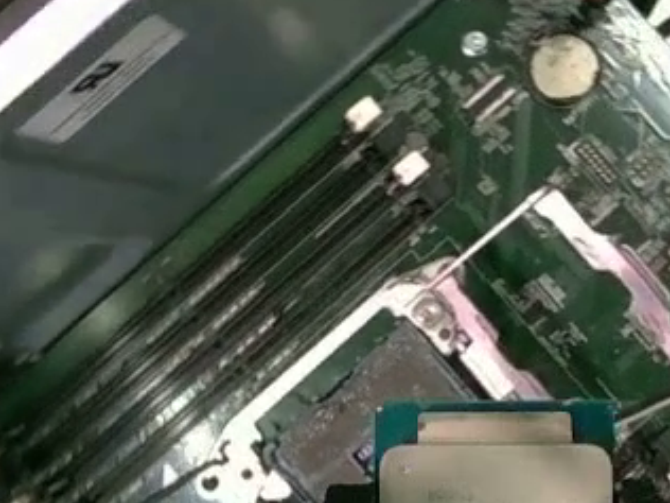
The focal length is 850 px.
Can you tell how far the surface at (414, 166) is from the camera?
23.3 centimetres
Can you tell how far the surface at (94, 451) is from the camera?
26.5 centimetres
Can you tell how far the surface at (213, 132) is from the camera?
21.5 centimetres
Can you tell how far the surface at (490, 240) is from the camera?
24.9 centimetres
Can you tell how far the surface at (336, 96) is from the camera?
25.6 centimetres
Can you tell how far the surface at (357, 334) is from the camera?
25.3 centimetres
